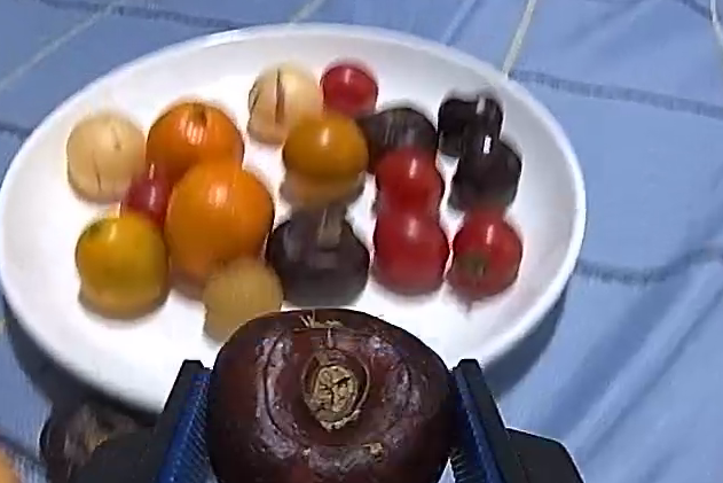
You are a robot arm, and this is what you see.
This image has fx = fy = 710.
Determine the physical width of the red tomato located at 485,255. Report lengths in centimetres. 2.7 cm
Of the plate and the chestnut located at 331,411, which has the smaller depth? The chestnut
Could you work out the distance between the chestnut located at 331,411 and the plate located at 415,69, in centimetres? 29.6 cm
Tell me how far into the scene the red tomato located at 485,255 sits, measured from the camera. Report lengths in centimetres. 26.7 cm
